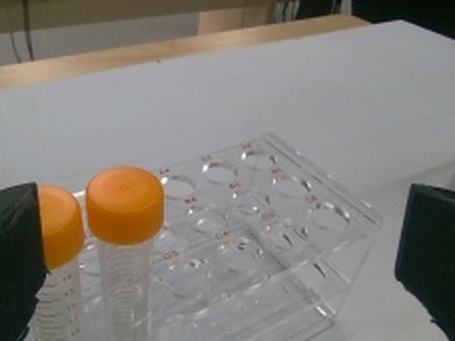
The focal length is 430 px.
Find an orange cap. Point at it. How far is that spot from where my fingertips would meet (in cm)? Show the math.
Where the fingertips would meet: pixel (213, 207), depth: about 11.2 cm
Orange cap: pixel (124, 190), depth: about 11.4 cm
Forward = object depth - fingertip depth = 11.4 - 11.2 = 0.2 cm
Right of the fingertips: about -2.3 cm
Down from the fingertips: about -0.4 cm
Straight-line distance = sqrt(forward^2 + right^2 + down^2) = sqrt(0.2^2 + (-2.3)^2 + (-0.4)^2) = 2.3 cm
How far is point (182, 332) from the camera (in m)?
0.157
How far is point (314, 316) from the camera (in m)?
0.229
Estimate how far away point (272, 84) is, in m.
0.445
